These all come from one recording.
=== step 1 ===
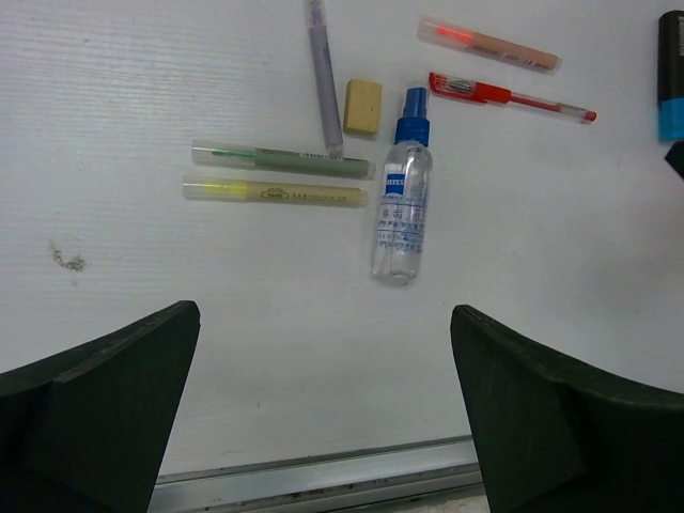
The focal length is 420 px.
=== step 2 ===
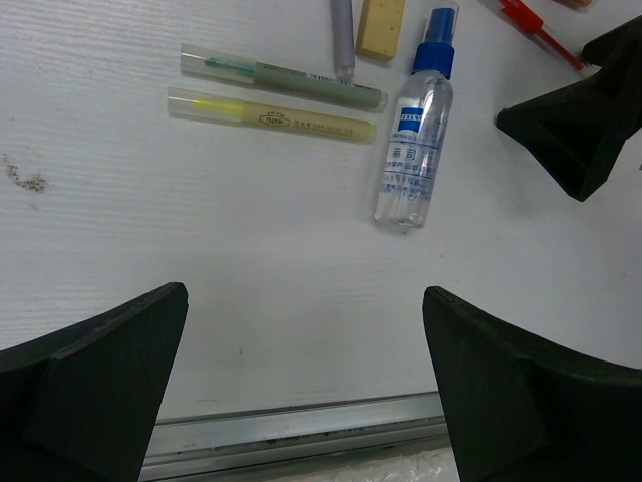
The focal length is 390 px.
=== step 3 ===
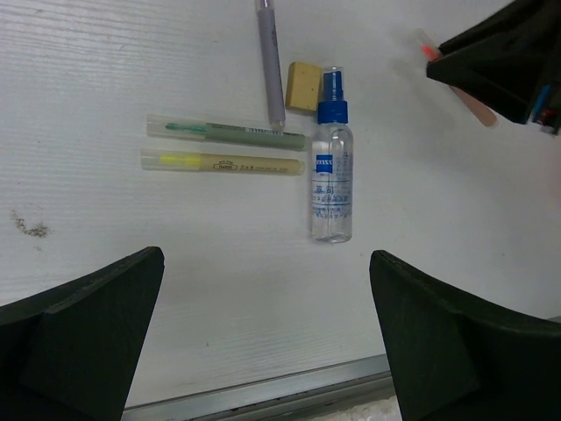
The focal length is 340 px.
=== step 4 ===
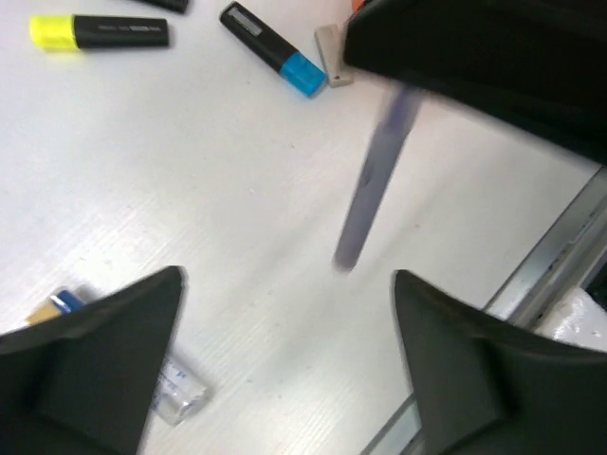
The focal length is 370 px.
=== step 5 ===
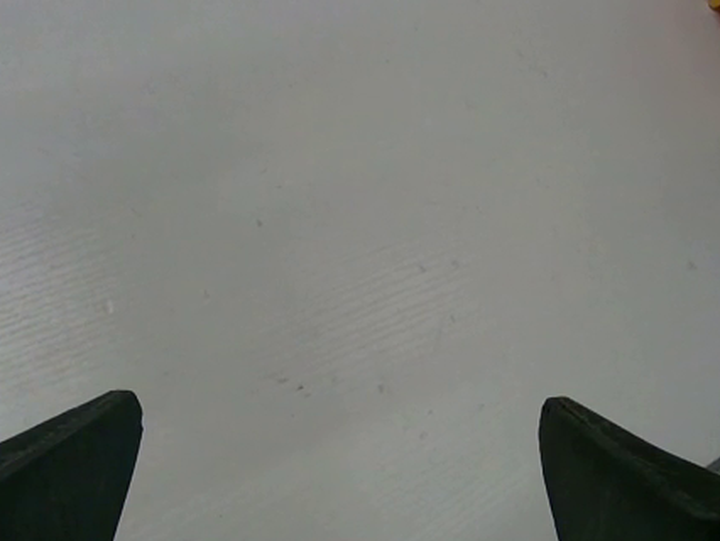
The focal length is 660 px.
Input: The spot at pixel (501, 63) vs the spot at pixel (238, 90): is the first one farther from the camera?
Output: yes
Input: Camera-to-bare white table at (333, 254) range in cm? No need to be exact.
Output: 29 centimetres
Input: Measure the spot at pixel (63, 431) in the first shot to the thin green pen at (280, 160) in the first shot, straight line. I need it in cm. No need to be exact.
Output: 21 centimetres
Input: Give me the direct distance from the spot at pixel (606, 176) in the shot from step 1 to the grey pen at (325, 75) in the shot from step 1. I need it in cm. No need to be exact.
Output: 25 centimetres
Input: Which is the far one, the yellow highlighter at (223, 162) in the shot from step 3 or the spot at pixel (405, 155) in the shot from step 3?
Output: the spot at pixel (405, 155) in the shot from step 3
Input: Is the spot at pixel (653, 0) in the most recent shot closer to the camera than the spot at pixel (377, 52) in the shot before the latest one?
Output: no
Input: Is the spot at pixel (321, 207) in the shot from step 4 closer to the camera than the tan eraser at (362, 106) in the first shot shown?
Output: no
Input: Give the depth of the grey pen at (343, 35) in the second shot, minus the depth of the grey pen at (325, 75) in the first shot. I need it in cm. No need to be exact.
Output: -5 centimetres
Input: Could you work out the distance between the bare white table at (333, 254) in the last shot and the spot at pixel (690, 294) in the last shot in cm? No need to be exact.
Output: 19 centimetres
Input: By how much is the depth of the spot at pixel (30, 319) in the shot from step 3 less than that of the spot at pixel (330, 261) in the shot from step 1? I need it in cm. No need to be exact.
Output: 21 centimetres
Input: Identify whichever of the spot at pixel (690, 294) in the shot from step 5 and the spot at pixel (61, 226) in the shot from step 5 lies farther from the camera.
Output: the spot at pixel (690, 294) in the shot from step 5
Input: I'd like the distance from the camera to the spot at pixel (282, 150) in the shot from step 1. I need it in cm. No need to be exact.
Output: 27 centimetres
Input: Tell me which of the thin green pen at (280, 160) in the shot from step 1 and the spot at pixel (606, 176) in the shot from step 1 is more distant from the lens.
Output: the spot at pixel (606, 176) in the shot from step 1
